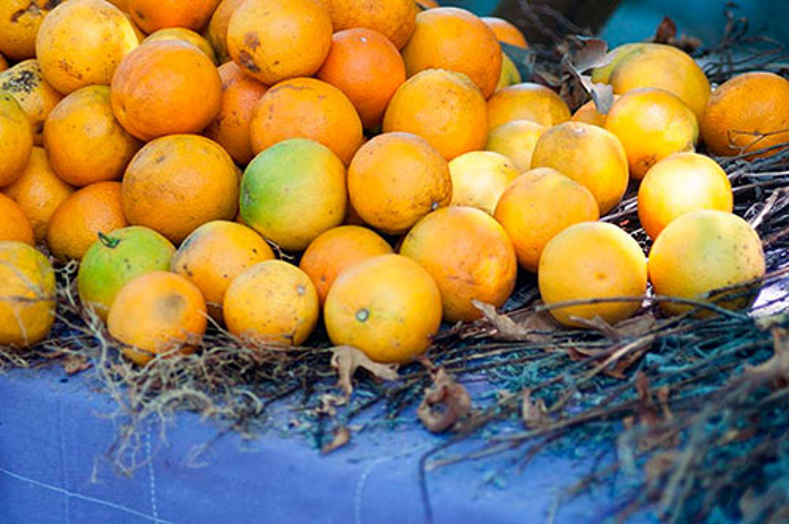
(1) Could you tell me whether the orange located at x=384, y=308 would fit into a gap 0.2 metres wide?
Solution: Yes.
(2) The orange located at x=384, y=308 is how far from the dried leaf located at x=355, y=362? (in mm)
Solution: 39 millimetres.
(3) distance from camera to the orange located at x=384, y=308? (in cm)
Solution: 80.4 centimetres.
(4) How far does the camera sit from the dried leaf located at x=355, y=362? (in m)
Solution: 0.805 metres.
